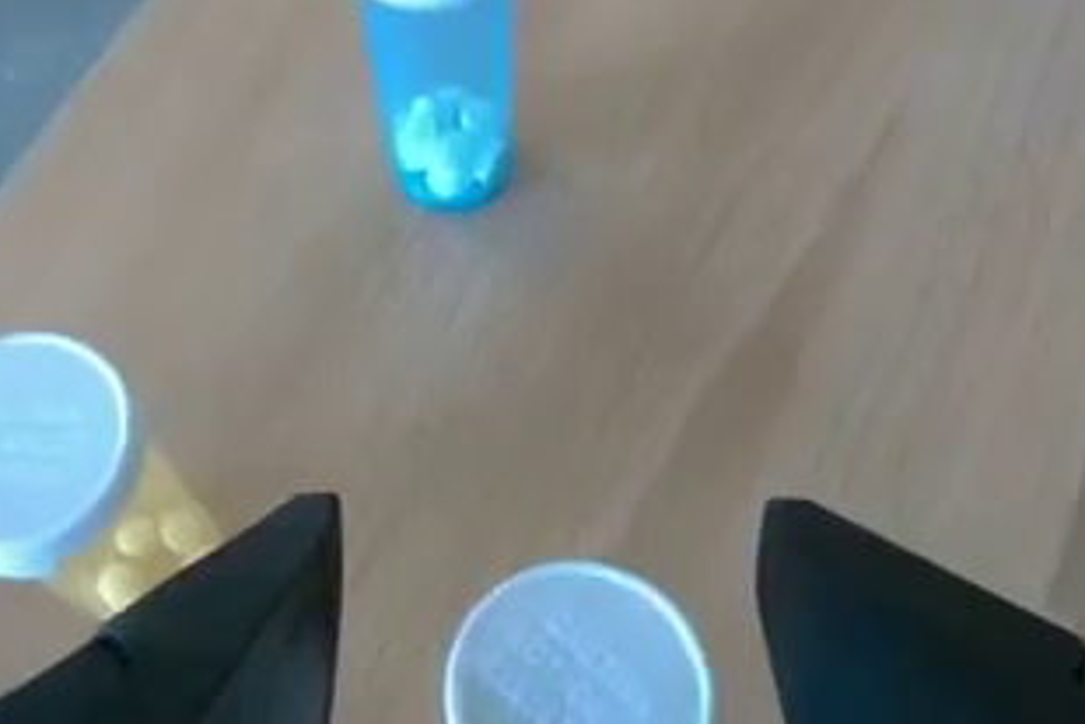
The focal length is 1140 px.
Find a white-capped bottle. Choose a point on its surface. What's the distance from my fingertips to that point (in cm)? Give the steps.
Where the fingertips would meet: at (574, 553), depth ≈ 11.0 cm
White-capped bottle: at (575, 704), depth ≈ 11.2 cm
Forward = object depth - fingertip depth = 11.2 - 11.0 = 0.2 cm
Right of the fingertips ≈ 0.0 cm
Down from the fingertips ≈ 1.5 cm
Straight-line distance = √(forward² + right² + down²) = √(0.2² + 0.0² + 1.5²) = 1.5 cm
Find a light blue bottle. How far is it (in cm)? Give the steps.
Location: (435, 15)
Opposite edges: (365, 24), (516, 24)
Apparent size = 516 - 365 = 151 px
Real size ≈ 2.3 cm
Distance = focal length · real size / apparent size = 1140 · 2.3 / 151 = 17.4 cm
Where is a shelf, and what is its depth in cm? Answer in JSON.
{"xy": [880, 173], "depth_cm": 20.8}
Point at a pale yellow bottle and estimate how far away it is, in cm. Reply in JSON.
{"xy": [36, 466], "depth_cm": 12.6}
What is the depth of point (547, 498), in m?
0.185
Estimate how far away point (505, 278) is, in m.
0.204
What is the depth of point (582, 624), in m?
0.115
